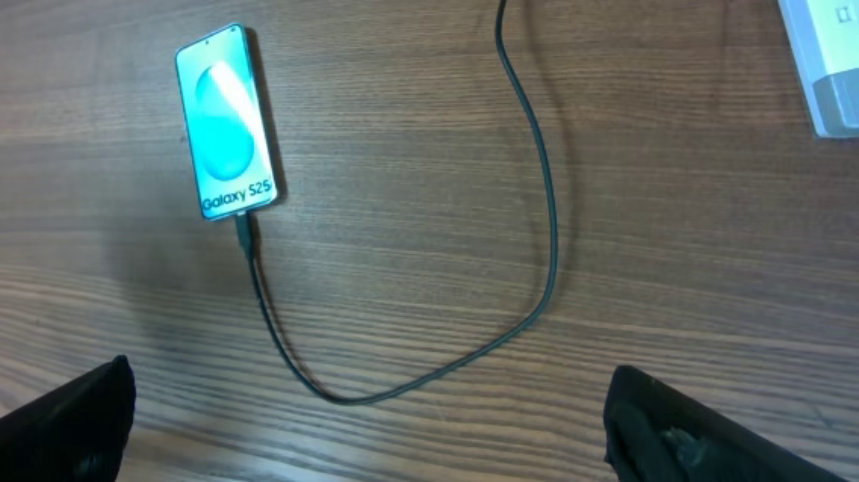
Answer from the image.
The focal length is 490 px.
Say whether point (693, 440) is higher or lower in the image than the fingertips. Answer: Lower.
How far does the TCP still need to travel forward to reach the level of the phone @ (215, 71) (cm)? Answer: 32.2 cm.
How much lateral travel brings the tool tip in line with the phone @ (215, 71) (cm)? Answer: Left: 12.4 cm.
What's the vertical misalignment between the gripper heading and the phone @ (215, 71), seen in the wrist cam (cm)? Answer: Up: 0.9 cm.
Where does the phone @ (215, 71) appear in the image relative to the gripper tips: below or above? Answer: Above.
